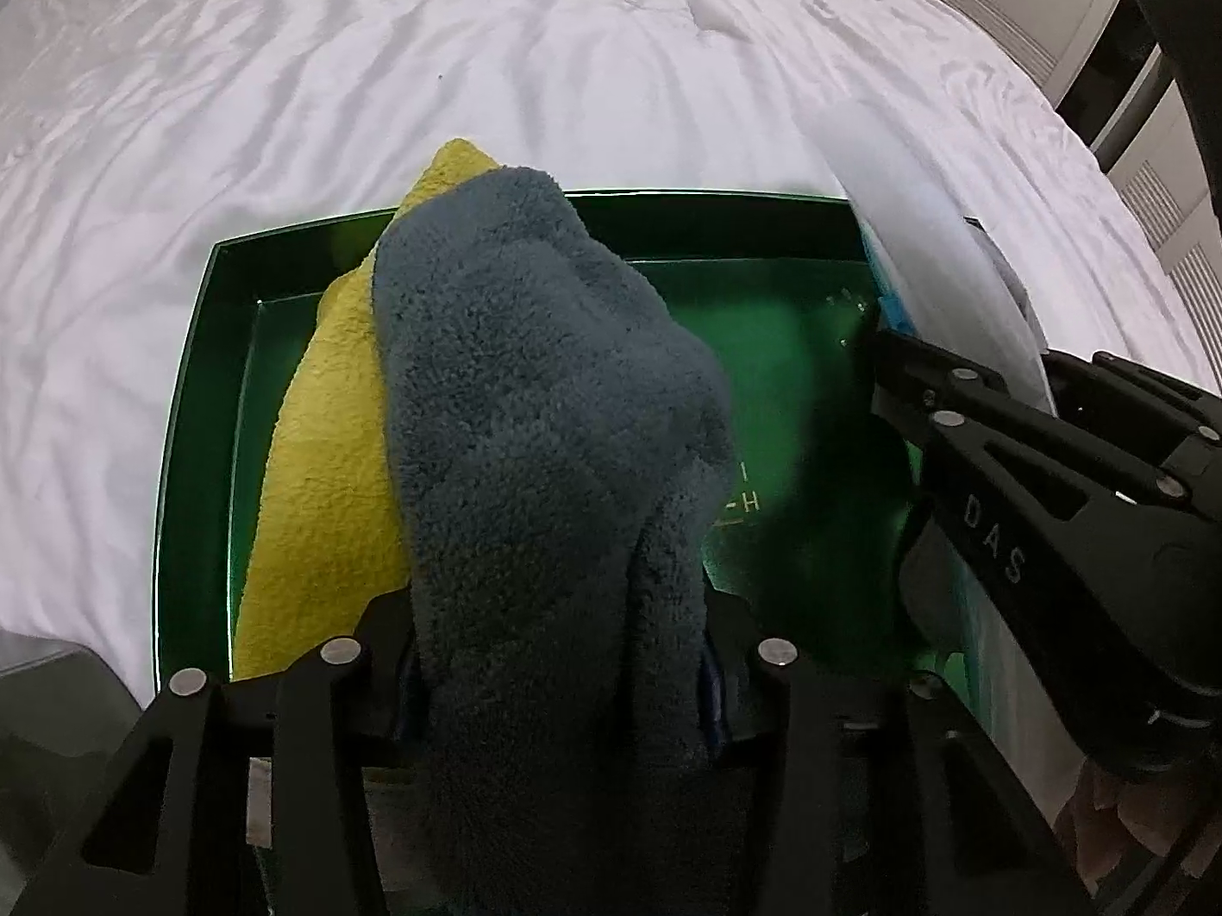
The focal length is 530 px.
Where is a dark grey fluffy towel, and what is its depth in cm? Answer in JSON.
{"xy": [541, 422], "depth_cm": 7.8}
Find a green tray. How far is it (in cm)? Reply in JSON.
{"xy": [192, 370], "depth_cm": 11.7}
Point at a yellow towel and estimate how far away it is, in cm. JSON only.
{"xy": [326, 456], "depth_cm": 9.3}
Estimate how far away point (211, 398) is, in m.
0.124
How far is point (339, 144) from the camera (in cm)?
19.4
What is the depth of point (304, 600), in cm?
8.8
